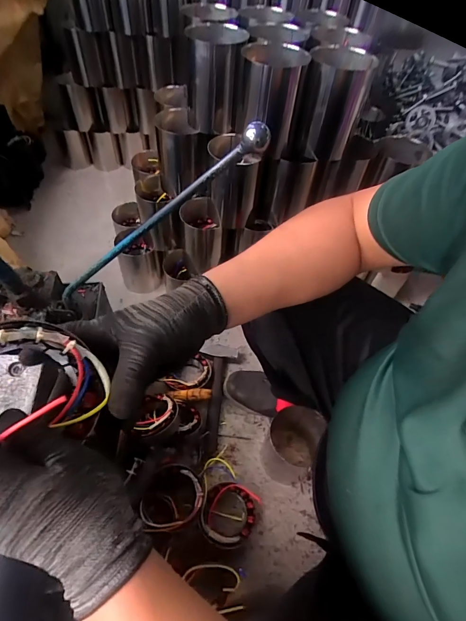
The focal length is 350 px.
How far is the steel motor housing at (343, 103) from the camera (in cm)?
69.4
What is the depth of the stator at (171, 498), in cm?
69.8
